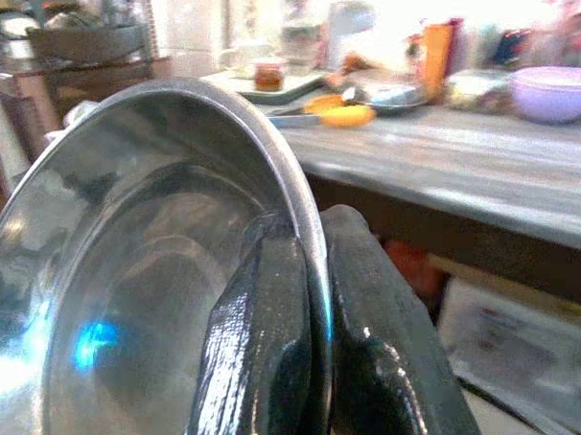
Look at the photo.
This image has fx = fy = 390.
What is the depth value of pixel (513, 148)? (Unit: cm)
Depth: 54.1cm.
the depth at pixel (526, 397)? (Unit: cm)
Somewhere near 69.5cm.
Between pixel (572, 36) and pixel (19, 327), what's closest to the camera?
Pixel (19, 327) is closer to the camera.
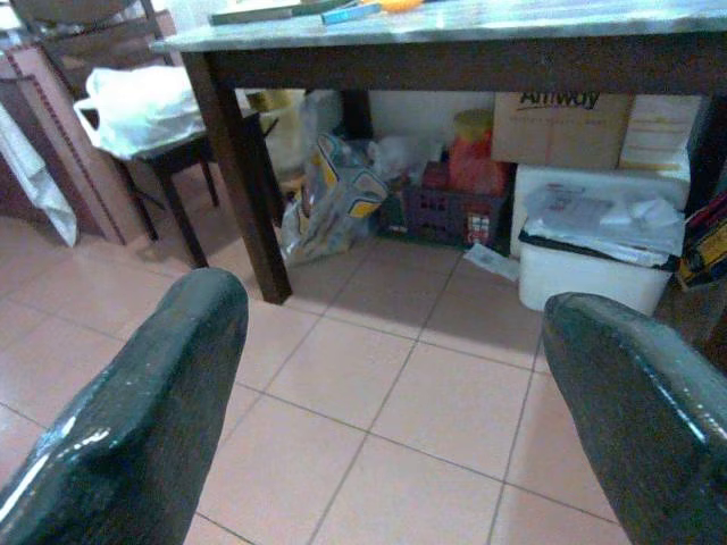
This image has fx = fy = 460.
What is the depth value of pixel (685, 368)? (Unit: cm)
Depth: 6.5cm.
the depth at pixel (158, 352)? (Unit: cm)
Somewhere near 6.8cm.
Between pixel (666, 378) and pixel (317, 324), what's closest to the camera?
Pixel (666, 378) is closer to the camera.
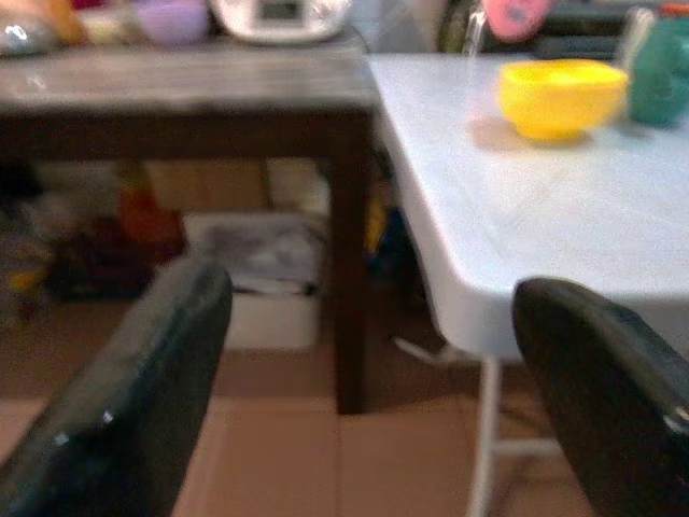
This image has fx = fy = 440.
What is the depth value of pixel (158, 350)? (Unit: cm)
Depth: 6.4cm.
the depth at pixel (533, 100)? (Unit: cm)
Somewhere near 36.0cm.
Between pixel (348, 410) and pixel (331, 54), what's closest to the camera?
Pixel (331, 54) is closer to the camera.
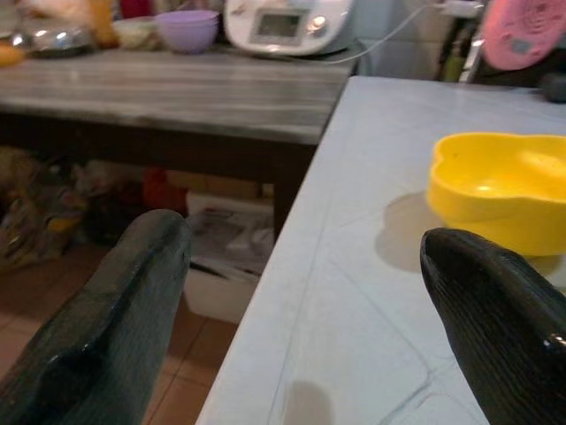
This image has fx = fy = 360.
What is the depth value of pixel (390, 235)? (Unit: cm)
Depth: 25.1cm.
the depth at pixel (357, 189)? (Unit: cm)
Somewhere near 30.7cm.
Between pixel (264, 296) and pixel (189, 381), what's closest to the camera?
Pixel (264, 296) is closer to the camera.
